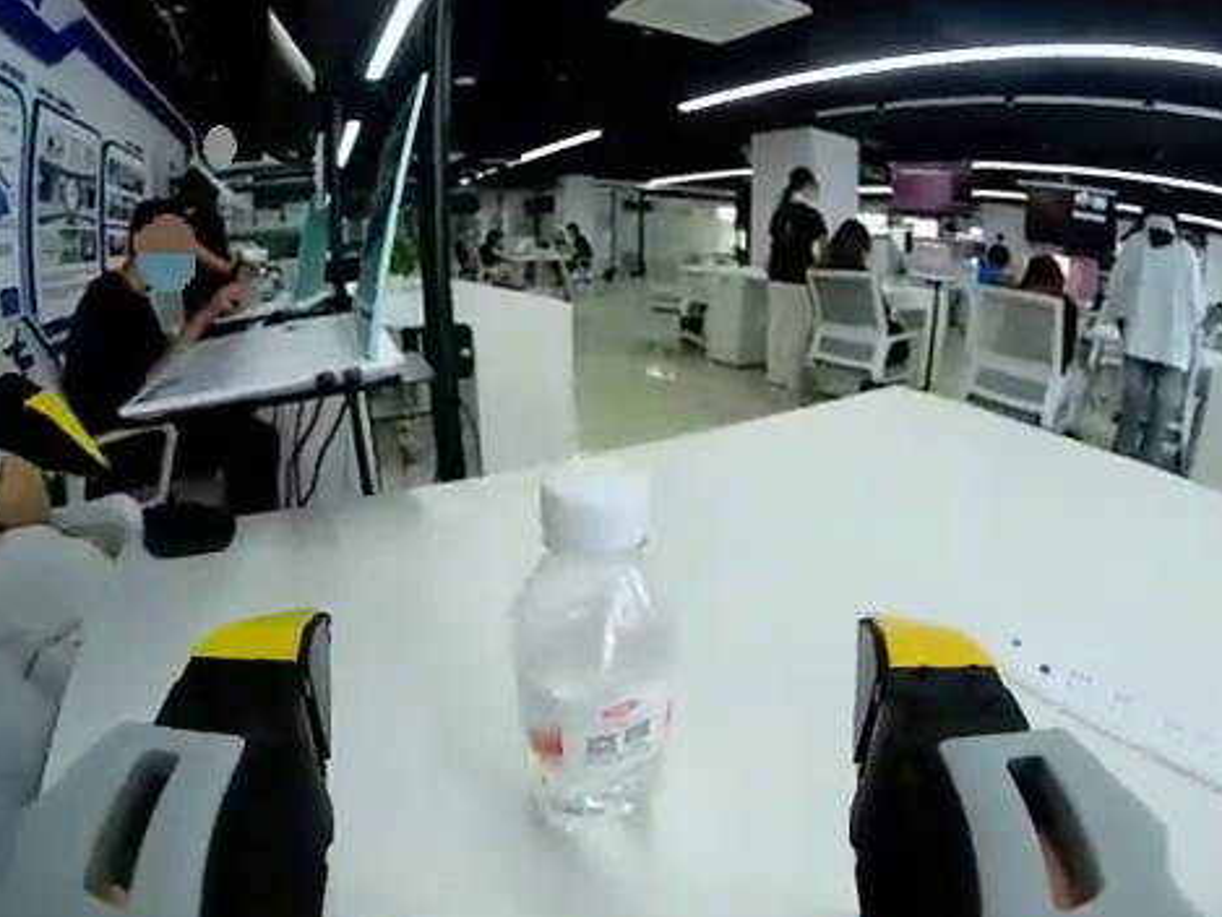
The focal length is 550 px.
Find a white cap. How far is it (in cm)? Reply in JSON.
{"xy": [595, 504], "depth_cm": 15.3}
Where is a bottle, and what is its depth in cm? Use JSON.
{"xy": [595, 631], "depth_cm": 15.5}
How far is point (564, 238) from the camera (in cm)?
545.6
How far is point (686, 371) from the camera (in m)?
4.087
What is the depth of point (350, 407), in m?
1.504
